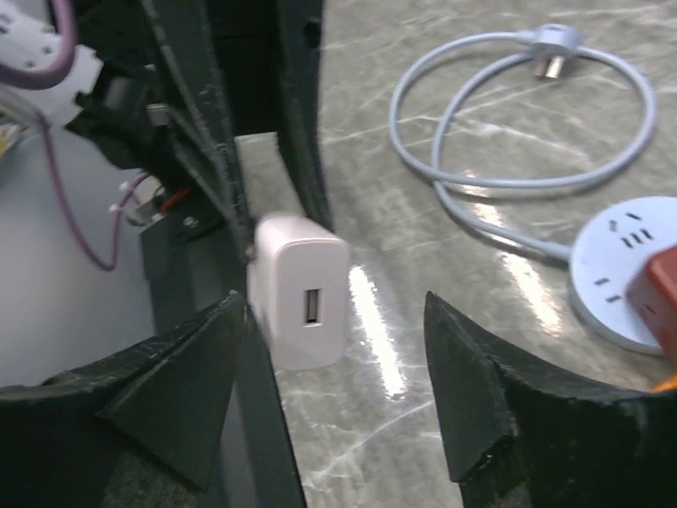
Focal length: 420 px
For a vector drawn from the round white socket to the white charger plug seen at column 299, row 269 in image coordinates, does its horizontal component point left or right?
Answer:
left
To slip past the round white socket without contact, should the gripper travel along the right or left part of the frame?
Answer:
left
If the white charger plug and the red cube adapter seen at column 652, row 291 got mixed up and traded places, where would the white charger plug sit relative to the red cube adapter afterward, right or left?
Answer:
right
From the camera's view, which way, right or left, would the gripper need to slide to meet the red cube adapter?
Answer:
right
